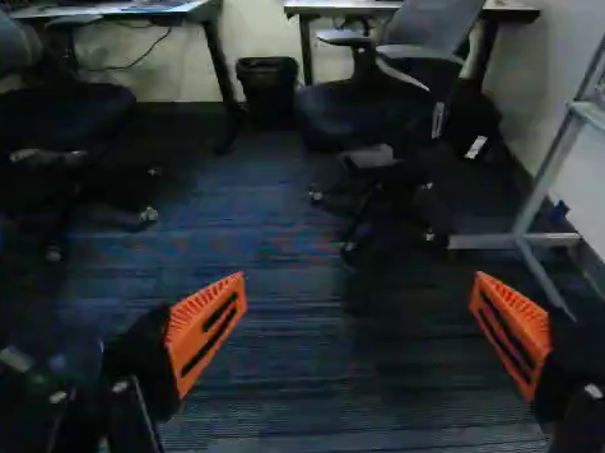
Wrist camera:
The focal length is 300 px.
Would the spot at (x=61, y=108) be farther from the viewpoint than the spot at (x=218, y=205)? Write 1 for yes and 0 for no.
=> 0
Give me the depth of the spot at (x=288, y=211). Round it. Spell it out.
=> Five feet.
Is the spot at (x=413, y=386) set back farther from the camera than the spot at (x=452, y=229)? Write 1 for yes and 0 for no.
=> 0
Between the spot at (x=413, y=386) and the spot at (x=452, y=229), what's the distance? Round it. Spell it out.
=> Two feet.
In this picture, how far from the camera is the spot at (x=595, y=27)? Round it. Spell it out.
=> Three feet.
Say the depth of the spot at (x=353, y=253). Round it. Spell it out.
=> Four feet.
